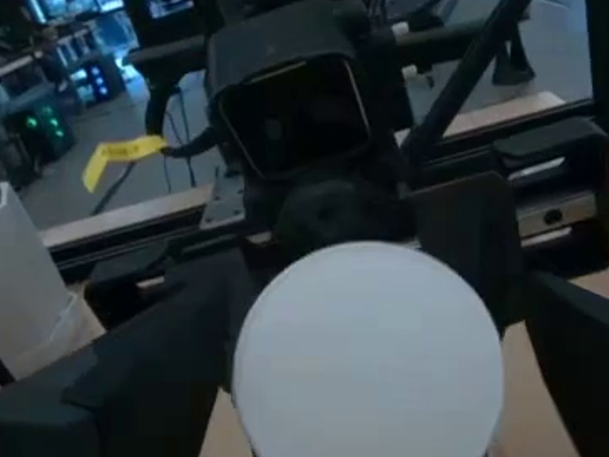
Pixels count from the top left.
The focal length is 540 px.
What's the range from the camera to the surface at [266, 119] (m)? Just the number.

0.176

What's the camera depth reading for the surface at [460, 35] (m)? Just the number.

0.821

Which object lies further away from the lens, the surface at [482, 46] or the surface at [37, 154]?

surface at [37, 154]

Estimate the true distance between the surface at [511, 22] and the surface at [372, 295]. [m] Just the number.

0.477

